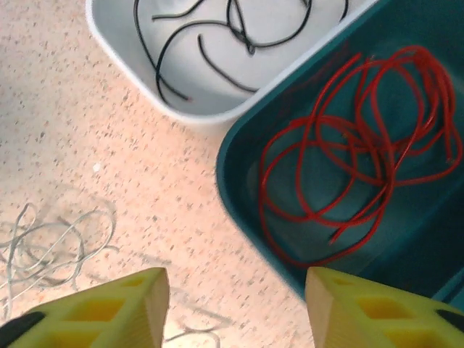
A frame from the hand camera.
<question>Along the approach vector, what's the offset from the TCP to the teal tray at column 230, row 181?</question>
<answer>109 mm.</answer>
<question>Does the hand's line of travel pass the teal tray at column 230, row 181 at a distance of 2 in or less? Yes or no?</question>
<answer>Yes.</answer>
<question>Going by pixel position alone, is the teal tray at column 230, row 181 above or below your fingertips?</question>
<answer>Above.</answer>
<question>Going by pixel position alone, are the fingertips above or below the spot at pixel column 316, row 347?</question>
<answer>Above.</answer>
